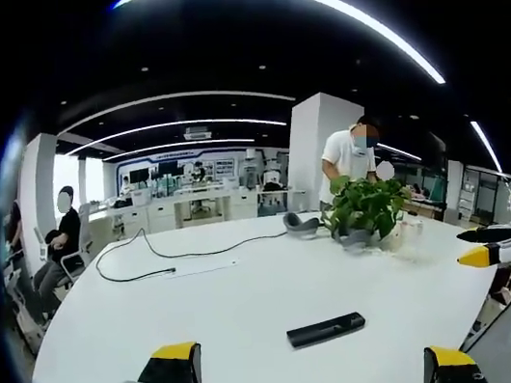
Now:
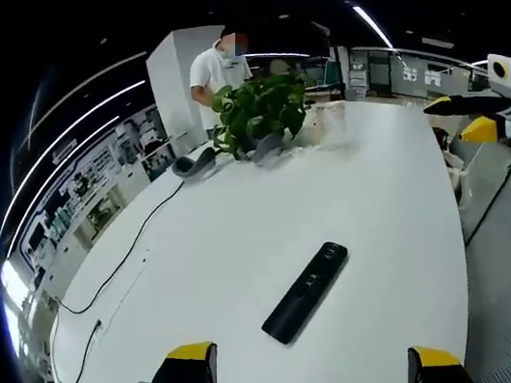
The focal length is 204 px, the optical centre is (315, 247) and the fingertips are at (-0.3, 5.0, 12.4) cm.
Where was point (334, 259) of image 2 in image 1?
[354, 322]
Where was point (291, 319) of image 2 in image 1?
[307, 337]
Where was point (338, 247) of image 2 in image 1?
[361, 318]
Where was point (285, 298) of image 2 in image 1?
[311, 326]
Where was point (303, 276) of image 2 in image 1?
[329, 321]
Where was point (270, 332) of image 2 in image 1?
[290, 337]
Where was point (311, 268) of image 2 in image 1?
[337, 320]
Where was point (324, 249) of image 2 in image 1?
[351, 315]
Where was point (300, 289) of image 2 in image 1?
[323, 326]
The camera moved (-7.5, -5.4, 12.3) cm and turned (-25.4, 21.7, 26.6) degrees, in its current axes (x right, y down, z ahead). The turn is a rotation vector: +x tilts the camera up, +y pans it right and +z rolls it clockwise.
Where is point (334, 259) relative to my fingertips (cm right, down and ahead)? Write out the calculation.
Match in image 1: (354, 322)
Lens distortion: too large to triangulate
Depth by eye ≈ 26.8 cm
Right of the camera = (x - centre x) × depth / focal length = (334 - 315) × 26.8 / 204 = 2.5 cm
Down from the camera = (y - centre y) × depth / focal length = (259 - 247) × 26.8 / 204 = 1.6 cm
From the fingertips = (right, down, depth) - fingertips = (2.5, 1.6, 26.8) - (-0.3, 5.0, 12.4) = (2.8, -3.4, 14.4) cm
Between the fingers? no
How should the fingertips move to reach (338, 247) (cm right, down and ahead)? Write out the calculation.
Match in image 1: (361, 318)
Lens distortion: too large to triangulate
Depth by eye ≈ 28.0 cm
Right of the camera = (x - centre x) × depth / focal length = (338 - 315) × 28.0 / 204 = 3.2 cm
Down from the camera = (y - centre y) × depth / focal length = (247 - 247) × 28.0 / 204 = 0.0 cm
From the fingertips = (right, down, depth) - fingertips = (3.2, 0.0, 28.0) - (-0.3, 5.0, 12.4) = (3.5, -5.0, 15.6) cm
Between the fingers? no
